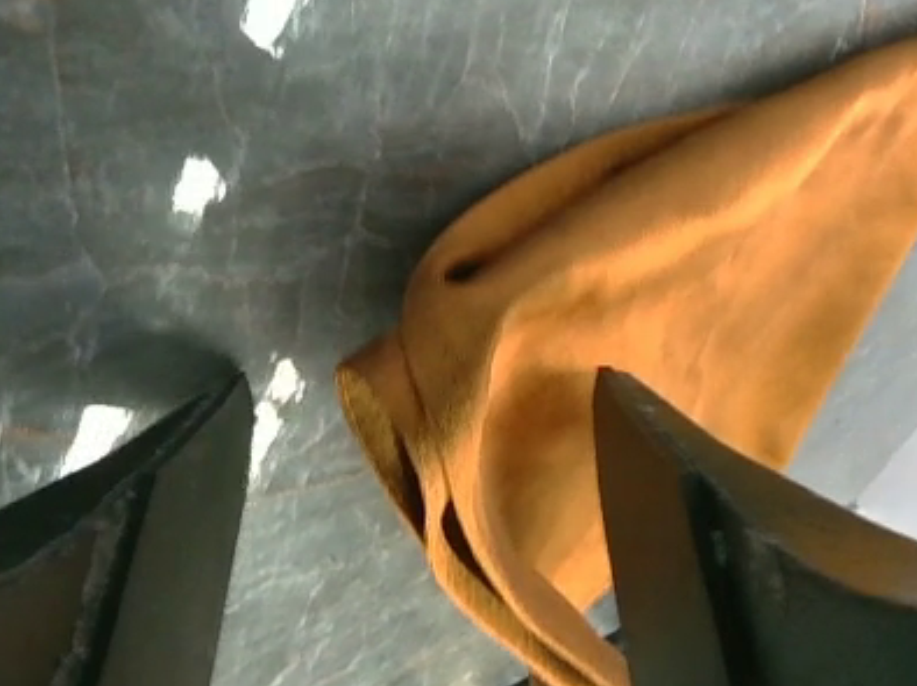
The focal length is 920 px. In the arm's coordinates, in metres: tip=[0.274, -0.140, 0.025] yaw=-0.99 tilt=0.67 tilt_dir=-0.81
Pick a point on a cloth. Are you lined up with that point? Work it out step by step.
Cloth: at (708, 254)
Spot straight below the gripper: (419, 396)
Gap right in the image ≈ 0.085 m
Gap up in the image ≈ -0.019 m, ignoring height (the point only appears above the landing spot because of the viewpoint)
Image right, in the arm's axes = (cos(yaw), sin(yaw)) = (cos(-0.99), sin(-0.99)) = (0.549, -0.836)
Image up, in the arm's axes = (-sin(yaw), cos(yaw)) = (0.836, 0.549)
Move = gap right × image right + gap up × image up = 0.085 × (0.549, -0.836) + (-0.019) × (0.836, 0.549) = (0.031, -0.081) m
Goal = tip + move = (0.274, -0.140) + (0.031, -0.081) = (0.305, -0.221) m
Distance to move = √(0.031² + (-0.081)²) = 0.087 m
Lined up (within 0.02 m)? 0.087 ≥ 0.02, so no
